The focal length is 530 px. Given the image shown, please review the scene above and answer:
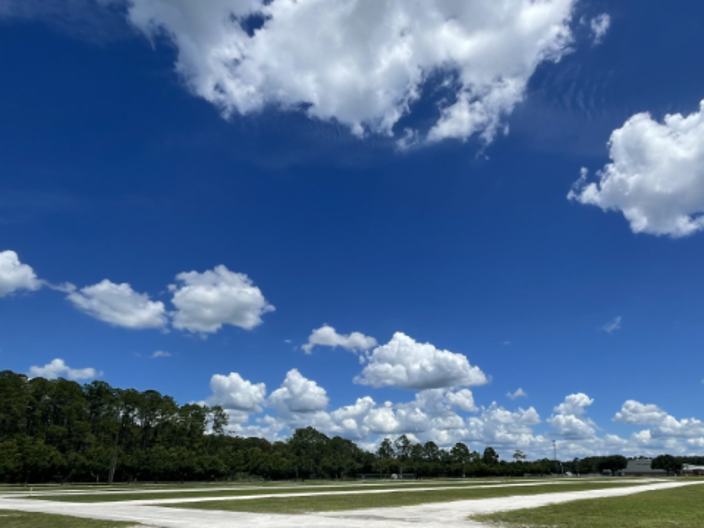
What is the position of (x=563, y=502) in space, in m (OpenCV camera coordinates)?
(14.18, 16.04, 31.91)

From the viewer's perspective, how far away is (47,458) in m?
79.8

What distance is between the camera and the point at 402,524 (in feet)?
66.4

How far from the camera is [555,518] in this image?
69.0 feet

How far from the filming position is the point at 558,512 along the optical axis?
24.0 meters

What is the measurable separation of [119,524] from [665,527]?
20623mm

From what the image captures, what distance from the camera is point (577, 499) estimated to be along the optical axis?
116ft

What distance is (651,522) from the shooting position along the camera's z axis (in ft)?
60.9

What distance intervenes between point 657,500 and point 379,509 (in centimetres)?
2049

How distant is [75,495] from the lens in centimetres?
4513

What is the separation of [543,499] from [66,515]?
2977 centimetres

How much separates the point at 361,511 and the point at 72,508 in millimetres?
15809

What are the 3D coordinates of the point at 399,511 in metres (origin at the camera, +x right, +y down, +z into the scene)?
(2.65, 13.51, 26.85)

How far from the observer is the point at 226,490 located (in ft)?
172

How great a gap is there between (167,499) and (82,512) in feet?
37.8

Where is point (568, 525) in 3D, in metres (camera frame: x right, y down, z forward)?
(8.35, 10.16, 18.29)

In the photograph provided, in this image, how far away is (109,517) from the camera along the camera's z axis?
2372cm

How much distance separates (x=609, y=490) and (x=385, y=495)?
27.0 m
